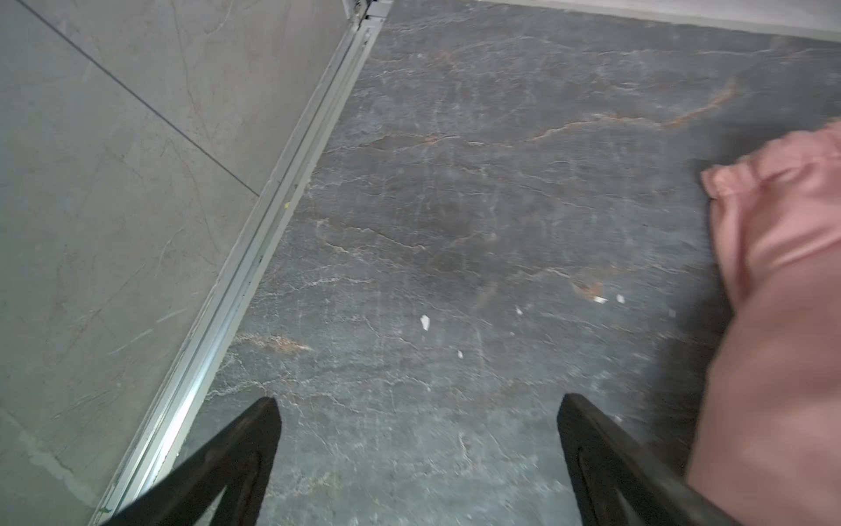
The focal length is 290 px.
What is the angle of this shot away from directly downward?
Around 18°.

